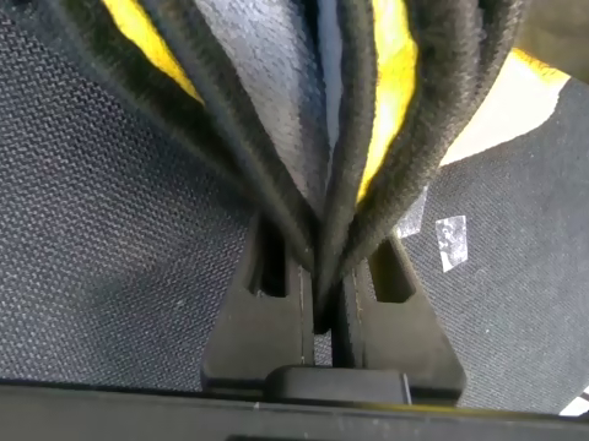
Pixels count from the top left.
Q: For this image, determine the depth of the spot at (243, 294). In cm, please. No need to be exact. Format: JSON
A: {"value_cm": 8}
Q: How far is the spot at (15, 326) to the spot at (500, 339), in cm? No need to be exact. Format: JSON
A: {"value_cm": 22}
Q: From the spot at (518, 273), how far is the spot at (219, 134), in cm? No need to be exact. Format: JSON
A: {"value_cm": 20}
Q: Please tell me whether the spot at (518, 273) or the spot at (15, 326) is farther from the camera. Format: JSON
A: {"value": "spot at (518, 273)"}
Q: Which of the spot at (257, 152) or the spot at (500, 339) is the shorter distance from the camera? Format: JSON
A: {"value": "spot at (257, 152)"}
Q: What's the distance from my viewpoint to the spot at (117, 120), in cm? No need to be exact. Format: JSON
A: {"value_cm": 10}
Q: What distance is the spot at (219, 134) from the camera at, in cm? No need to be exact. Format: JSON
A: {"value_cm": 9}
